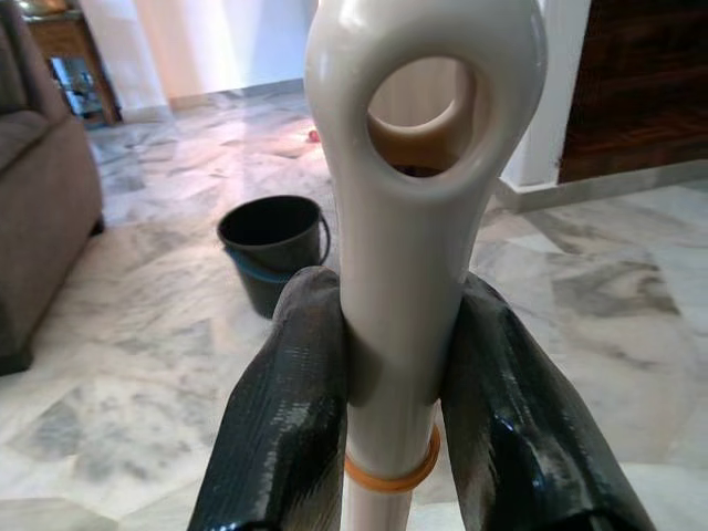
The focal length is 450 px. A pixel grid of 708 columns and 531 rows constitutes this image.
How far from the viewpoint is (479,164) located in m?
0.062

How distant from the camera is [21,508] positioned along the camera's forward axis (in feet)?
3.009

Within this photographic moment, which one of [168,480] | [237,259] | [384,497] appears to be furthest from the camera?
[237,259]

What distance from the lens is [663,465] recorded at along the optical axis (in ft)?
2.854

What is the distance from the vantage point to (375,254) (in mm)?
66

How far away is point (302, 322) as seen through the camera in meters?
0.073

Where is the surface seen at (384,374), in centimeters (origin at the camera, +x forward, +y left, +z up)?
(7.9, -0.4, -1.9)

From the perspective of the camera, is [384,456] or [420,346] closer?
[420,346]

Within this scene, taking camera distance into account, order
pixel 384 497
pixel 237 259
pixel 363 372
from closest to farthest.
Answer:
1. pixel 363 372
2. pixel 384 497
3. pixel 237 259

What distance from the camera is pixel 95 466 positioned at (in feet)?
3.203

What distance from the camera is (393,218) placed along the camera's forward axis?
0.062 meters

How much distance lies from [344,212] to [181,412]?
3.744 ft

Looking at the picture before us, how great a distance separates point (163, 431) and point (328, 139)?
3.731 feet

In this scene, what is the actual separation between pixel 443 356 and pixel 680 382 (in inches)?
46.37

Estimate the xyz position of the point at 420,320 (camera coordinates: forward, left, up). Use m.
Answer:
(0.072, -0.010, -0.009)

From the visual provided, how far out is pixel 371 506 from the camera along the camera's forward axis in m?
0.115

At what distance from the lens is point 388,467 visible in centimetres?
10.1

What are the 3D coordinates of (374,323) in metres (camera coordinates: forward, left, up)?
(0.073, -0.003, -0.009)

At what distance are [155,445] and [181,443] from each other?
6.1cm

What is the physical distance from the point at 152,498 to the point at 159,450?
4.11 inches

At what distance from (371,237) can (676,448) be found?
109.7 cm

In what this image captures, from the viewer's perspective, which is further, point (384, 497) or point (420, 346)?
point (384, 497)

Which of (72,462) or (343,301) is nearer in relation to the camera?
(343,301)
